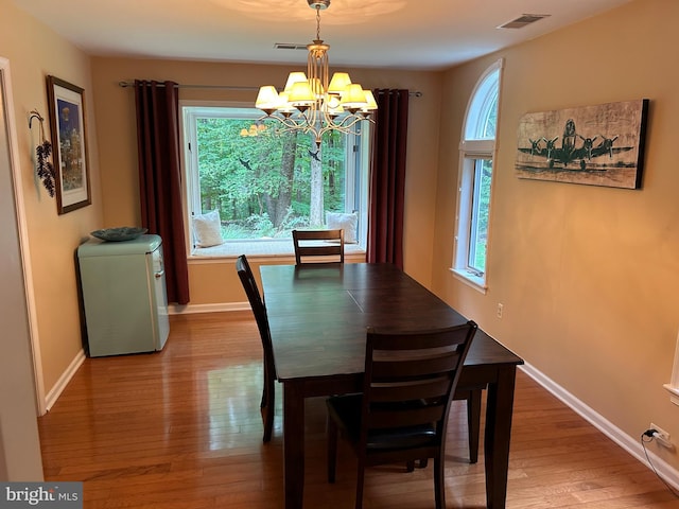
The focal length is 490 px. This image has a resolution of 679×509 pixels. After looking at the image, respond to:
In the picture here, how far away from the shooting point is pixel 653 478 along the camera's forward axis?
2512 mm

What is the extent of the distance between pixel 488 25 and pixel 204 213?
128 inches

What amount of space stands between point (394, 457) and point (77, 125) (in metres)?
3.46

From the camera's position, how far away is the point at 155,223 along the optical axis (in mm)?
4586

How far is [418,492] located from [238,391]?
4.75ft

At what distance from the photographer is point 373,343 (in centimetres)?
178

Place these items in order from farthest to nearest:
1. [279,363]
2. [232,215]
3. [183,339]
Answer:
[232,215] → [183,339] → [279,363]

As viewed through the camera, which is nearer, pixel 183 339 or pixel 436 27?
pixel 436 27

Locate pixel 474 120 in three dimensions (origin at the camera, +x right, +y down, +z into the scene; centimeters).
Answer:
(123, -122, 448)

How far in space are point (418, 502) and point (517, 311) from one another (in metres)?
1.93

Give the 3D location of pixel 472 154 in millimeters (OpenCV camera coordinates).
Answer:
(1192, -898, 4418)

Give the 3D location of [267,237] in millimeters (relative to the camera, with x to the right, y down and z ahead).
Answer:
(-787, -192, 5422)

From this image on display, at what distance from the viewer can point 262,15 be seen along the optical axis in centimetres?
300

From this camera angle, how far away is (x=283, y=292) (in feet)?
9.82

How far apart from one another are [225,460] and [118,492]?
1.70 ft

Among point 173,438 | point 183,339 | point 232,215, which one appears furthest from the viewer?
point 232,215

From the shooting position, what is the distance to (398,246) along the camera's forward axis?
5113mm

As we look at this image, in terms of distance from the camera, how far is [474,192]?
462 centimetres

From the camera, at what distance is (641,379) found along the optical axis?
266cm

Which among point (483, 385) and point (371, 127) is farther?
point (371, 127)

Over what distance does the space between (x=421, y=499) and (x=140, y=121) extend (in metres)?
3.81

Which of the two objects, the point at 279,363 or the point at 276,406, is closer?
the point at 279,363

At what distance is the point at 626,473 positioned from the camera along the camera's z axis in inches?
100
